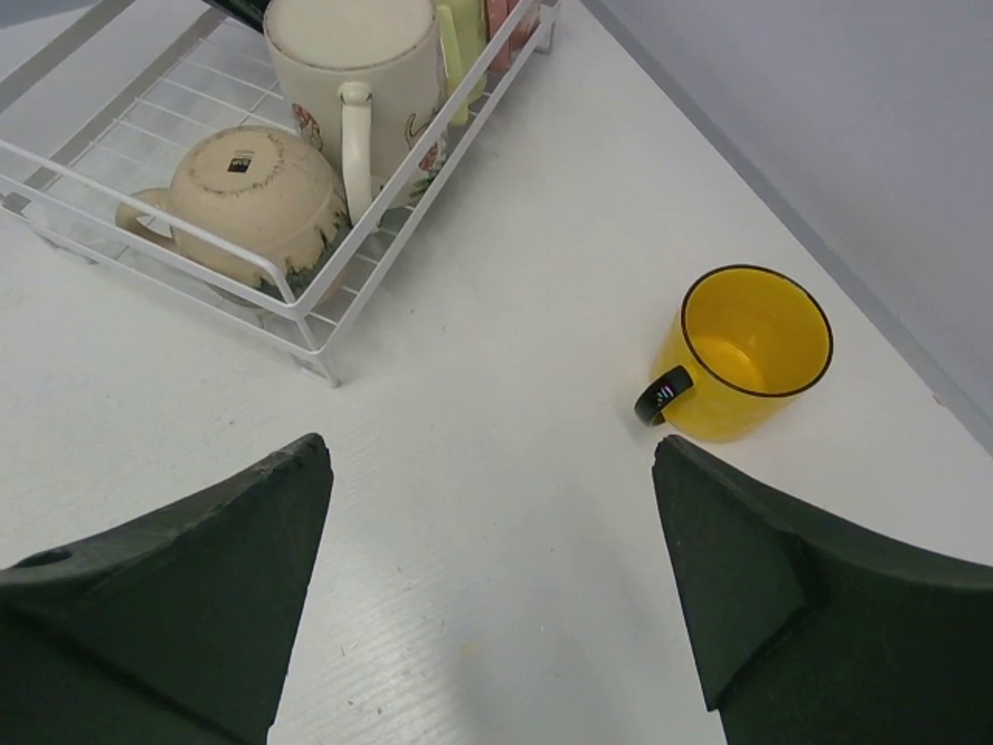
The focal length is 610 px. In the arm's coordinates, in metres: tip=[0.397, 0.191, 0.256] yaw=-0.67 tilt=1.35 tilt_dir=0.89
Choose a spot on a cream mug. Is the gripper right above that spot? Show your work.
Cream mug: at (253, 185)
Spot straight below the gripper: (481, 585)
Offset right in the image ≈ -0.126 m
Offset up in the image ≈ 0.181 m
Image right, in the arm's axes = (cos(yaw), sin(yaw)) = (cos(-0.67), sin(-0.67)) = (0.784, -0.621)
Image up, in the arm's axes = (-sin(yaw), cos(yaw)) = (0.621, 0.784)
Move = offset right · image right + offset up · image up = -0.126 · (0.784, -0.621) + 0.181 · (0.621, 0.784) = (0.014, 0.220) m
Target = tip + move = (0.397, 0.191) + (0.014, 0.220) = (0.411, 0.411) m
Distance to move = √(0.014² + 0.220²) = 0.220 m
Lined up (within 0.02 m)? 0.220 ≥ 0.02, so no
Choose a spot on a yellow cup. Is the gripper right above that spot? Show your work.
Yellow cup: at (750, 342)
Spot straight below the gripper: (481, 585)
Offset right in the image ≈ 0.181 m
Offset up in the image ≈ 0.158 m
Image right, in the arm's axes = (cos(yaw), sin(yaw)) = (cos(-0.67), sin(-0.67)) = (0.784, -0.621)
Image up, in the arm's axes = (-sin(yaw), cos(yaw)) = (0.621, 0.784)
Move = offset right · image right + offset up · image up = 0.181 · (0.784, -0.621) + 0.158 · (0.621, 0.784) = (0.240, 0.011) m
Target = tip + move = (0.397, 0.191) + (0.240, 0.011) = (0.637, 0.202) m
Distance to move = √(0.240² + 0.011²) = 0.240 m
Lined up (within 0.02 m)? 0.240 ≥ 0.02, so no
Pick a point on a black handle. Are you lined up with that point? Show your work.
Black handle: at (677, 381)
Spot straight below the gripper: (481, 585)
Offset right in the image ≈ 0.108 m
Offset up in the image ≈ 0.102 m
Image right, in the arm's axes = (cos(yaw), sin(yaw)) = (cos(-0.67), sin(-0.67)) = (0.784, -0.621)
Image up, in the arm's axes = (-sin(yaw), cos(yaw)) = (0.621, 0.784)
Move = offset right · image right + offset up · image up = 0.108 · (0.784, -0.621) + 0.102 · (0.621, 0.784) = (0.148, 0.013) m
Target = tip + move = (0.397, 0.191) + (0.148, 0.013) = (0.545, 0.204) m
Distance to move = √(0.148² + 0.013²) = 0.149 m
Lined up (within 0.02 m)? 0.149 ≥ 0.02, so no
